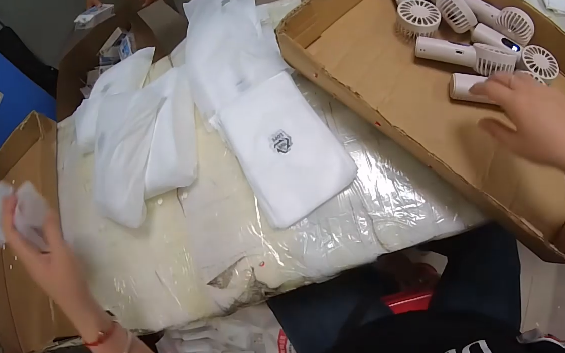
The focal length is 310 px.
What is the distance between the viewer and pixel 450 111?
346mm

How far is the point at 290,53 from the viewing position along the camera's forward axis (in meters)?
0.372

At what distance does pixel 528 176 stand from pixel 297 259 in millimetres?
311

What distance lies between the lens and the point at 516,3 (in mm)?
304

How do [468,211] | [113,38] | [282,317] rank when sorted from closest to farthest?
[468,211] < [282,317] < [113,38]

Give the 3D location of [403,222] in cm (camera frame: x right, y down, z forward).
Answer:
(13.7, 5.3, 32.9)

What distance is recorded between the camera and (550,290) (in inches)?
30.60

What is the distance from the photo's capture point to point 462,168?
320 millimetres

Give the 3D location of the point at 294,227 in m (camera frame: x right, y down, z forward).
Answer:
(0.013, 0.060, 0.359)

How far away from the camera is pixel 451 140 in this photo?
33.5 cm

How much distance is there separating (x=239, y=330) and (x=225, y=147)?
0.811 m

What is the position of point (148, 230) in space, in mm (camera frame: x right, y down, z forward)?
(-195, 75, 408)

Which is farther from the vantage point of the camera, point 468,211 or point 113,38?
point 113,38

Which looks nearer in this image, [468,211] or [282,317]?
[468,211]

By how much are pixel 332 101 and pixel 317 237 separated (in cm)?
17.5

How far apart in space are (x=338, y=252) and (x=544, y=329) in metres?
1.103

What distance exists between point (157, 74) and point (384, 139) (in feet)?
1.372

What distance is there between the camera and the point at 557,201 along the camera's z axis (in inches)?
10.78

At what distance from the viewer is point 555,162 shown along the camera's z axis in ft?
0.608

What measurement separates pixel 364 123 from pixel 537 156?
0.216 m

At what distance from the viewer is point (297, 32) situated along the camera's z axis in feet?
1.262

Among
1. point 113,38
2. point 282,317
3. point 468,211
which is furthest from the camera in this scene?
point 113,38
